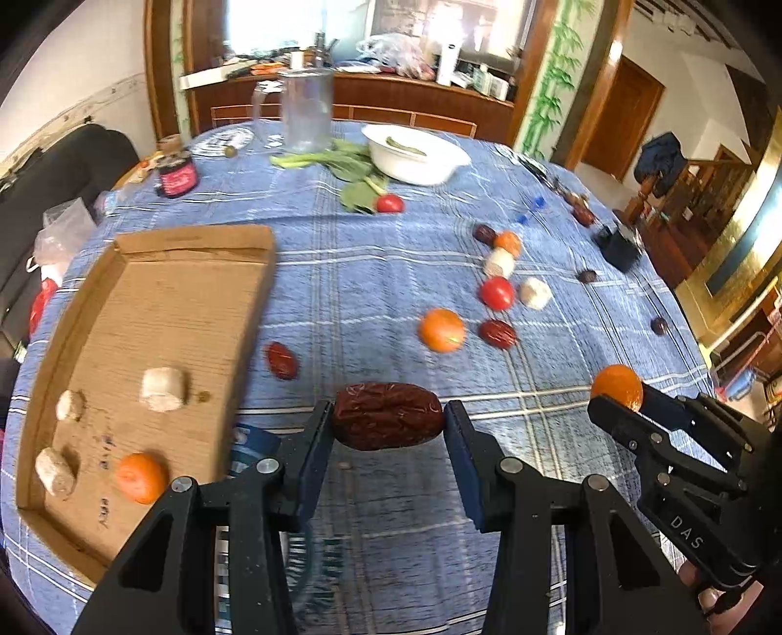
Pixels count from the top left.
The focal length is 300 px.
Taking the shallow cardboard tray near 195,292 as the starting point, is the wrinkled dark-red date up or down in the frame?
down
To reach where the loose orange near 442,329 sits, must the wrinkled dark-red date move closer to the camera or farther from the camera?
farther
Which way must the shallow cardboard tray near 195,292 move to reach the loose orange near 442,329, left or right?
right
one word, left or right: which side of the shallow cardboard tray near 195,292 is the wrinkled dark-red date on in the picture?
right
